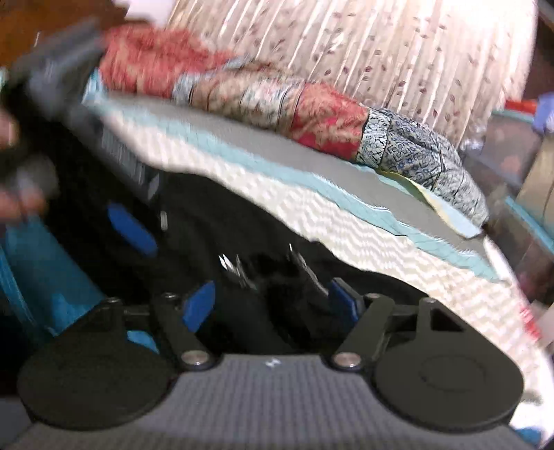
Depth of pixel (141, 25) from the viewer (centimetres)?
around 101 cm

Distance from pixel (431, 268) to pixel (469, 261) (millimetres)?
around 164 mm

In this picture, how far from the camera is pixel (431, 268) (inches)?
around 15 in

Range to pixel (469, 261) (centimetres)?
around 44 cm

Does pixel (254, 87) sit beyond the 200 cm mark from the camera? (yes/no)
no

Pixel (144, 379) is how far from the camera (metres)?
around 0.04 m

